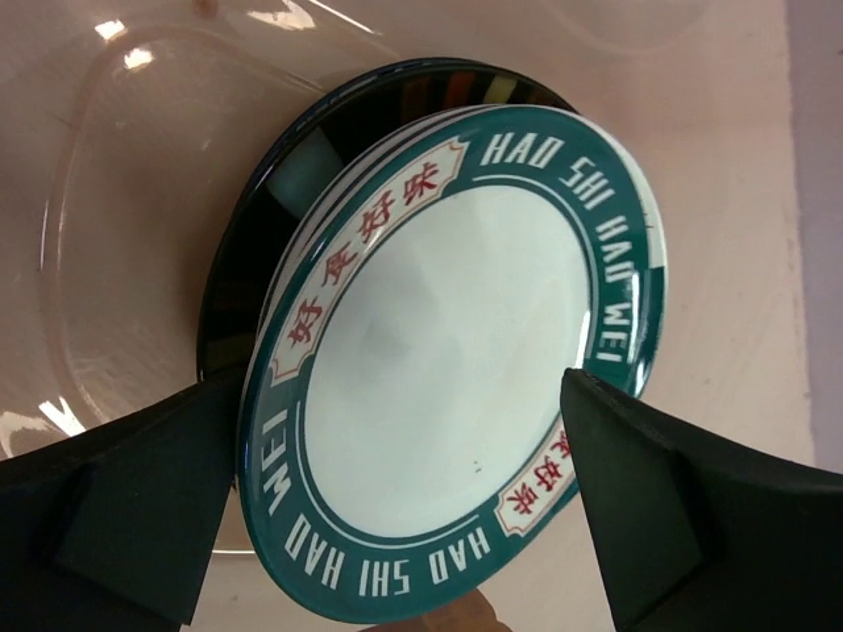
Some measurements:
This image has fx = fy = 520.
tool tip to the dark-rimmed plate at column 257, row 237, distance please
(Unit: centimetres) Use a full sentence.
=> Measured from the fingertips, the dark-rimmed plate at column 257, row 237 is 6.7 centimetres away.
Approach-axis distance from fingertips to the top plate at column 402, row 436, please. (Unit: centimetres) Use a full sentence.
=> Only counting the approach direction, the top plate at column 402, row 436 is forward of the fingertip plane by 1.6 centimetres.
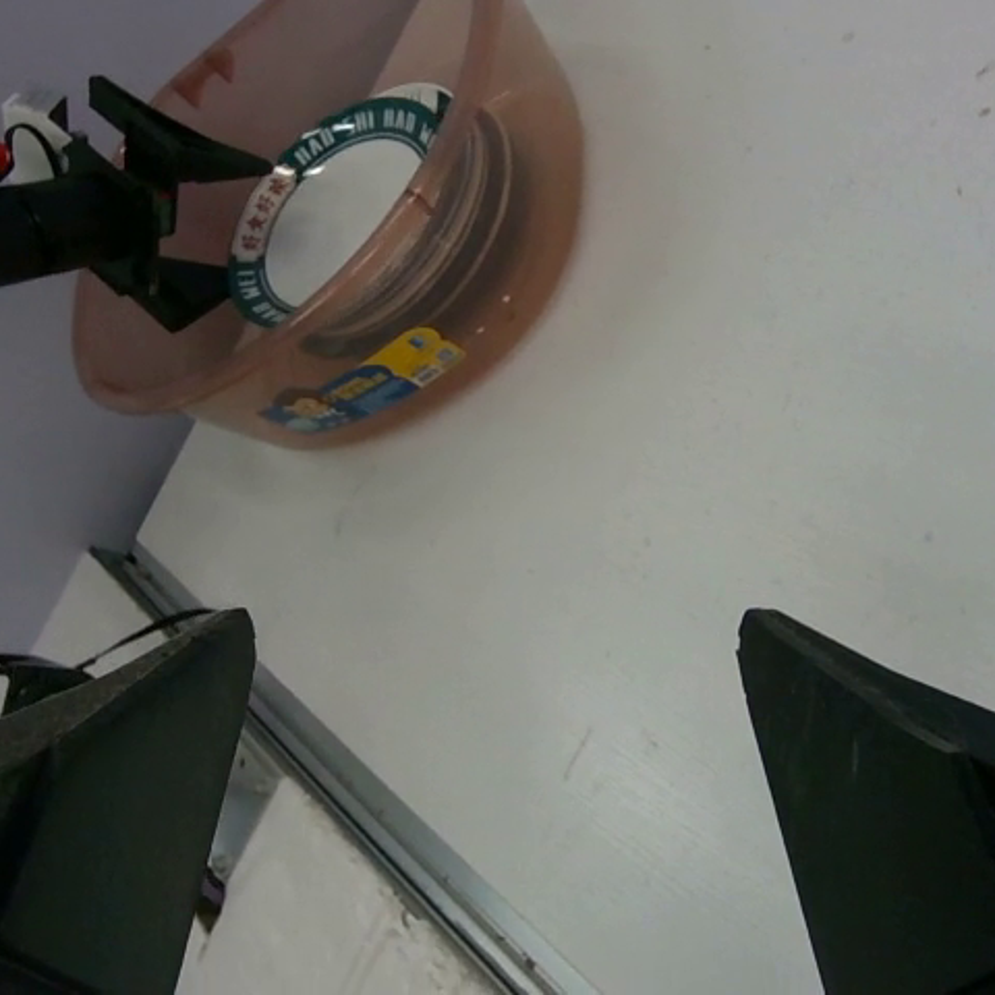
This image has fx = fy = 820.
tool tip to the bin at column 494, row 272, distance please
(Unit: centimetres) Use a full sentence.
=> Measured from the fingertips, the bin at column 494, row 272 is 39.0 centimetres away.
